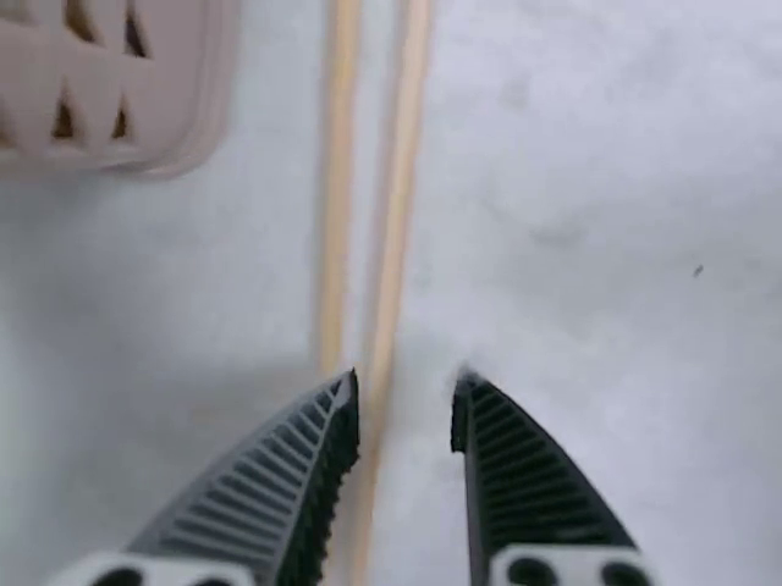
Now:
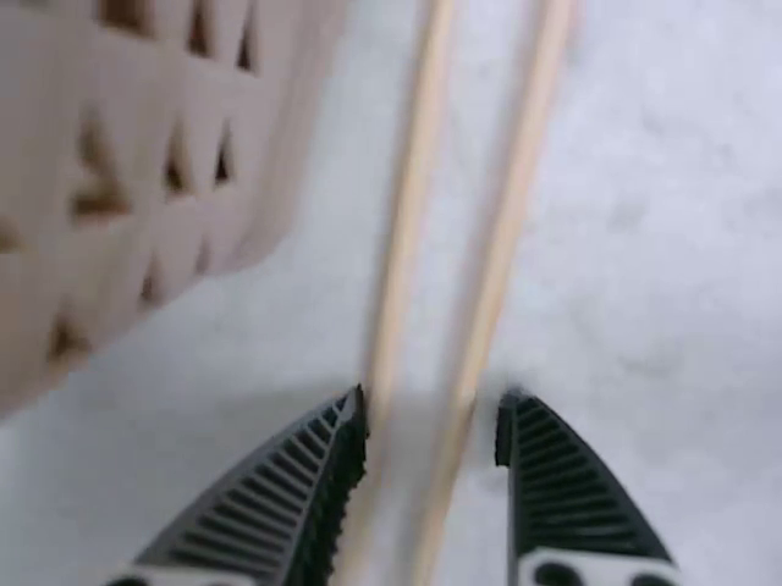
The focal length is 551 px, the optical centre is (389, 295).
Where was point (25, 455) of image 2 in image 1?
[32, 381]
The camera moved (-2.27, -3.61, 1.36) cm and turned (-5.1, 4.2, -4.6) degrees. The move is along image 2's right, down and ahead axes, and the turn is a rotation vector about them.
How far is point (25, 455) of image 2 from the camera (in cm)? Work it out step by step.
Match in image 1: (32, 381)
Lens distortion: small
Without the rotation = (32, 381) rotated by (5.1, -4.2, 4.6) degrees = (-29, 303)
Disparity in y = 303 - 455 = -152 px
Pixels from centre = 303 - 295 = 8 px
Depth = (focal length · move down - pixels from centre · move ahead) / disparity = (551 · (-3.61) - 8 · 1.36) / (-152) = (-1989.11 - 10.88) / (-152) = -1999.99 / (-152) = 13.2 cm
